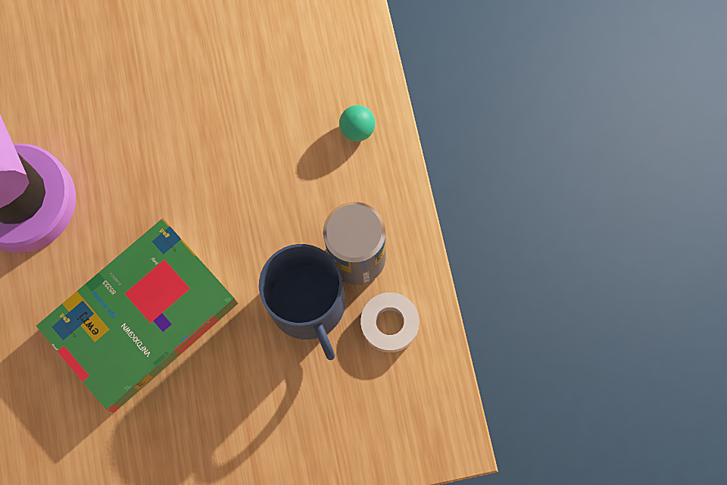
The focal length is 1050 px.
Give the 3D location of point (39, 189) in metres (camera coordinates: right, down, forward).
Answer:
(-0.368, -0.060, 1.196)

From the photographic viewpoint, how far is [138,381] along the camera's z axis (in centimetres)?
116.3

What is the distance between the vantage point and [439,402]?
1.181 m

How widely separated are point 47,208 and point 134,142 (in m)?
0.132

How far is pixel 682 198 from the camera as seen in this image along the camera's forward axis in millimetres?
2022

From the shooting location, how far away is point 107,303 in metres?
1.185

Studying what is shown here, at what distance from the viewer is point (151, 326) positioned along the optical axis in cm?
117.7

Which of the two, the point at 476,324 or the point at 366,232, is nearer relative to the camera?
the point at 366,232

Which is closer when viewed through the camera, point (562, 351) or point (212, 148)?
point (212, 148)

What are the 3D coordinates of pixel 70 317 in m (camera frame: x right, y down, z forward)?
(-0.329, 0.084, 1.182)

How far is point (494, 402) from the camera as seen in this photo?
1.936m

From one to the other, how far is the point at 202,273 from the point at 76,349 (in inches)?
6.39

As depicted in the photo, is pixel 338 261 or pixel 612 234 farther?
pixel 612 234

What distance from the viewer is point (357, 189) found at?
1.244m

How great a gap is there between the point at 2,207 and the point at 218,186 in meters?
0.245

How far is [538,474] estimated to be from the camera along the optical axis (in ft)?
6.240
